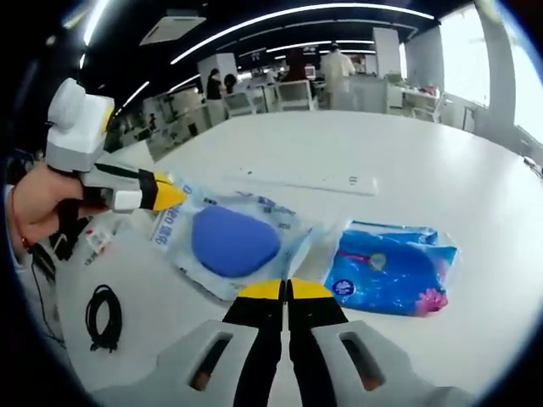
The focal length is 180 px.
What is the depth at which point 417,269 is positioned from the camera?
0.127m

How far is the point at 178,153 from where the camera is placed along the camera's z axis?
619mm

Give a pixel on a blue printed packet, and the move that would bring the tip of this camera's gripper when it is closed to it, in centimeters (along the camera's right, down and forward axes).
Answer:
[390, 268], offset (9.5, 1.3, 1.3)

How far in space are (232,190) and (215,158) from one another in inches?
7.67

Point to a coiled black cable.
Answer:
[103,317]

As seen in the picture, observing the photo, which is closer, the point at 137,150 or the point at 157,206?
the point at 157,206

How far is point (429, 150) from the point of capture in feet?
1.106

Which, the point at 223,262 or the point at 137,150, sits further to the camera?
the point at 137,150

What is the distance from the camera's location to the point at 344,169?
1.037 feet

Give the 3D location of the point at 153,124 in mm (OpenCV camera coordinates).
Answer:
(-3703, -2149, 3945)

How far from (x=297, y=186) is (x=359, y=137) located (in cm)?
26.8

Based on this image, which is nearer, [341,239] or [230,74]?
[341,239]

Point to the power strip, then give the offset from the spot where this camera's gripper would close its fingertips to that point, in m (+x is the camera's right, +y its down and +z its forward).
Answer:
[300,180], offset (0.023, -0.086, 0.181)

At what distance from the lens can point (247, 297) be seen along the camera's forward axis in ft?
0.269

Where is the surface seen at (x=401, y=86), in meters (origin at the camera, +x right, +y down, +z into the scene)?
(2.085, -1.935, 2.123)

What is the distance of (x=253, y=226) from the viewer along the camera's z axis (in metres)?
0.194

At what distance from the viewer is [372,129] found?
1.572ft

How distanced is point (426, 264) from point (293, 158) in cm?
32.0

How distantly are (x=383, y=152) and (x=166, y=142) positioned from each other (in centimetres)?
478.0

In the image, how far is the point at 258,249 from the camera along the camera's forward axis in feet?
0.575
